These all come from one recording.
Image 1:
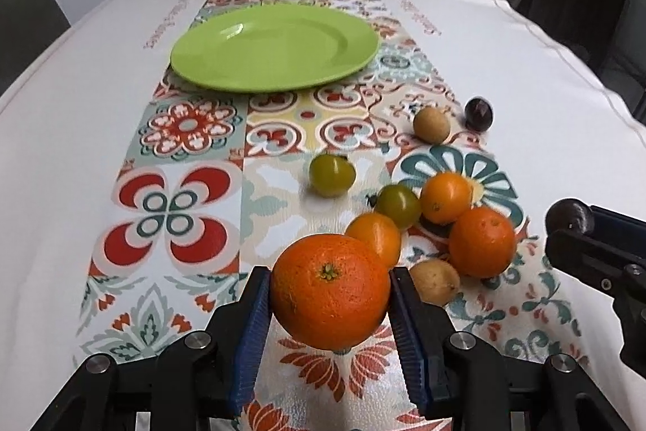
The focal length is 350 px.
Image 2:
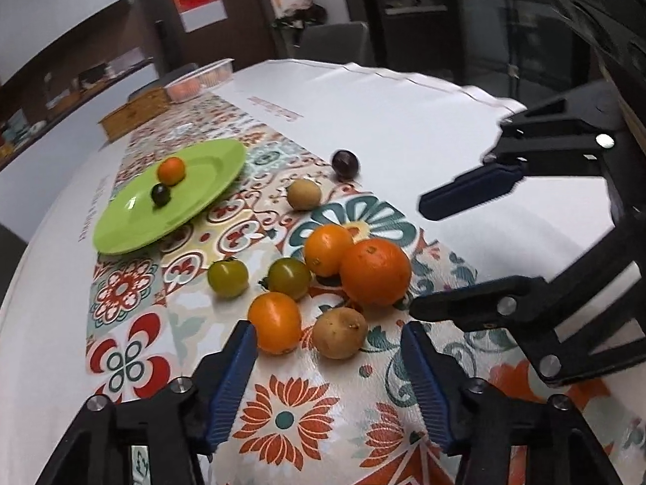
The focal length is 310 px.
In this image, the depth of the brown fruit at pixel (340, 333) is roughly 6 inches.
